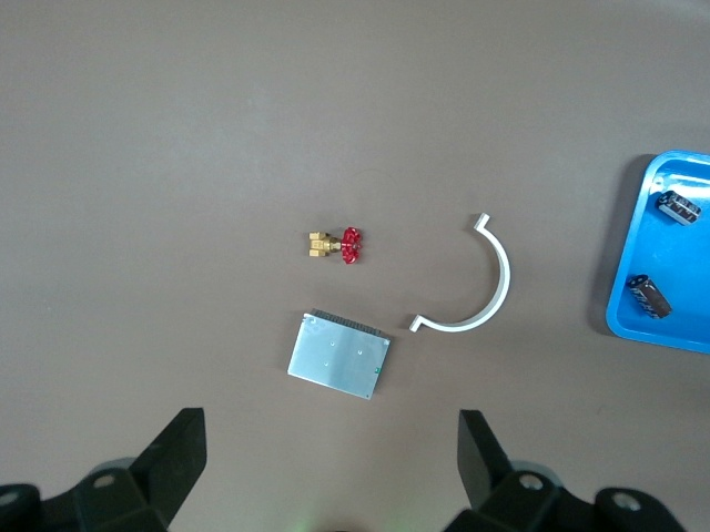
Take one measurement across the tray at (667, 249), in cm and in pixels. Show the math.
Actual size: about 25.9 cm
Opposite edges: (658, 156), (658, 344)
Size in pixels = 344 - 156 = 188 px
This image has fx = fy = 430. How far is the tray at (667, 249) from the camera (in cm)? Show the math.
Distance from the camera = focal length * actual size / size in pixels = 430 * 25.9 / 188 = 59.2 cm
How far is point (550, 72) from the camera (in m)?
0.583
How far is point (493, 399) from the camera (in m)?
0.661
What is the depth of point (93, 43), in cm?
61.7
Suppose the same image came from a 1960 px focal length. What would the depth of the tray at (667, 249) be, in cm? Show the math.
Distance from the camera = focal length * actual size / size in pixels = 1960 * 25.9 / 188 = 270.0 cm
